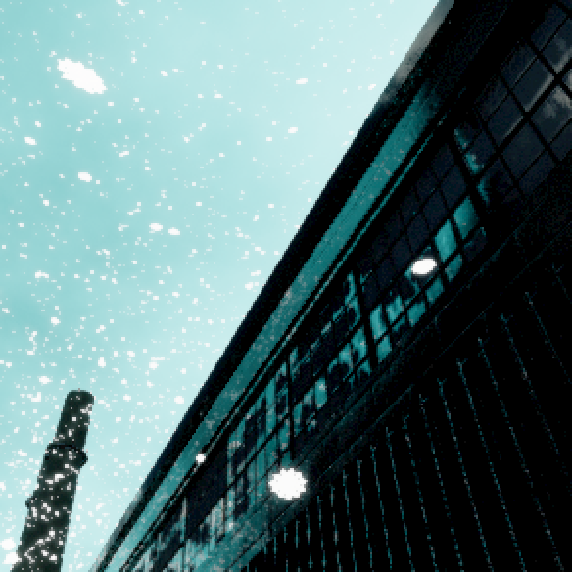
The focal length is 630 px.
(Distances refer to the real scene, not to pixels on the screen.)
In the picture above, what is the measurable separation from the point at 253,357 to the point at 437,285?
2822mm

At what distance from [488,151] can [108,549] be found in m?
8.46

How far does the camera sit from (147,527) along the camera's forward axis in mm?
8183

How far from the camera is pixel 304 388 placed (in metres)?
5.45

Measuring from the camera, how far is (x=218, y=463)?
6862 mm

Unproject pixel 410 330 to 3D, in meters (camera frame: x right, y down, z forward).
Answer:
(0.76, 0.30, 3.97)

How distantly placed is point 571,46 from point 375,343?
6.82ft

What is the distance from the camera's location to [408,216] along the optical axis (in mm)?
4888

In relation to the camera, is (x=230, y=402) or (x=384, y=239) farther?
(x=230, y=402)

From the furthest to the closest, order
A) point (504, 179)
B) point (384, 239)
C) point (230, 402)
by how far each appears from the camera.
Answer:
point (230, 402) → point (384, 239) → point (504, 179)

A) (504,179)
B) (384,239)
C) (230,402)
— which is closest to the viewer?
(504,179)

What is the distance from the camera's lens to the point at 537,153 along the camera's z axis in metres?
3.77

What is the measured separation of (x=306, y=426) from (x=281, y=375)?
39.5 inches

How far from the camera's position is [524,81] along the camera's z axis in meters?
4.18

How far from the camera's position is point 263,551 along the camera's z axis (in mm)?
4666

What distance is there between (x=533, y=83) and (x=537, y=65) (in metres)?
0.12

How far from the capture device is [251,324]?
6.61 m

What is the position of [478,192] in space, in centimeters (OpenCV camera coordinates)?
(117, -54, 415)

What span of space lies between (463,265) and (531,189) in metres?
0.57

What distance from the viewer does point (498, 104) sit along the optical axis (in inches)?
171

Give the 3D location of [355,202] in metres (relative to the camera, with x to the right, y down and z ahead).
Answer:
(0.56, -0.66, 5.52)

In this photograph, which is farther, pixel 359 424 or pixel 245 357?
pixel 245 357

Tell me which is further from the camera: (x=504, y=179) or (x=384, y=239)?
(x=384, y=239)
